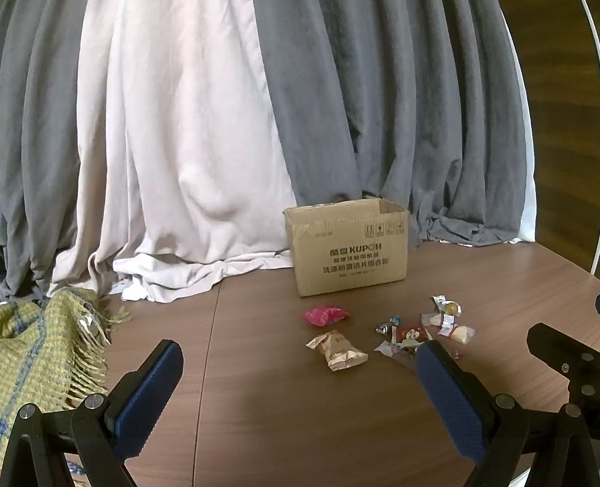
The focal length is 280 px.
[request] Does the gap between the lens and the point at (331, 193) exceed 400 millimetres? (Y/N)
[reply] Y
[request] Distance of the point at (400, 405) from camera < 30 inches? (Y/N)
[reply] Y
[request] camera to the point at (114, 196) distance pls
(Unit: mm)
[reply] around 517 millimetres
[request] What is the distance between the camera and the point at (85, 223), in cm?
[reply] around 53 centimetres
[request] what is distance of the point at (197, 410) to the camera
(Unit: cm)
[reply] around 32 centimetres
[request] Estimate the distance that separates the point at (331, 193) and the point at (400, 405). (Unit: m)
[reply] around 0.49 metres
